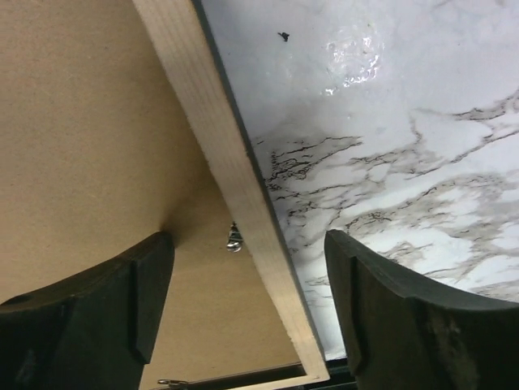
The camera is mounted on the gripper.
1. Please report the distance between the fingertips and the small metal clip at (x=235, y=243). Round it.
1 cm
